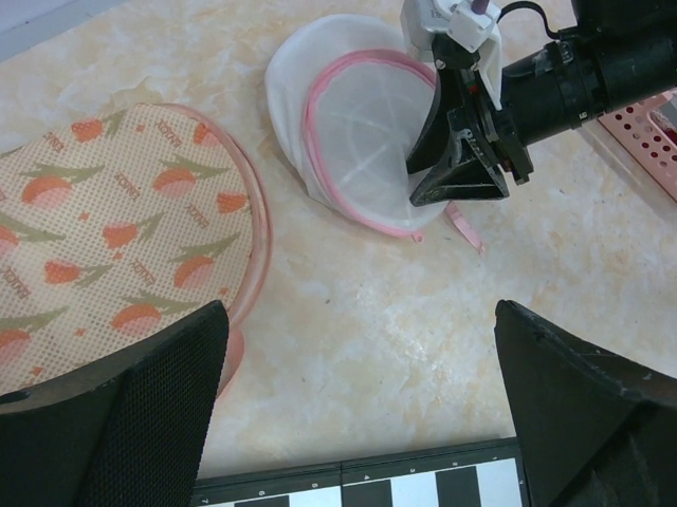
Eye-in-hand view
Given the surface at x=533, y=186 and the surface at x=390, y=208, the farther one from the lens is the surface at x=533, y=186.
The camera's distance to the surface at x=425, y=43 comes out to 242 millimeters.
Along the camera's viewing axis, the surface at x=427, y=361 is 379 millimeters out.
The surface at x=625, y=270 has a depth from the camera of 466 millimeters.
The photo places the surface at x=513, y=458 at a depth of 352 millimeters.
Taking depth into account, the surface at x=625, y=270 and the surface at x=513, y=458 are 248 millimeters apart.
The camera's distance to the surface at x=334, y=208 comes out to 381 millimeters.
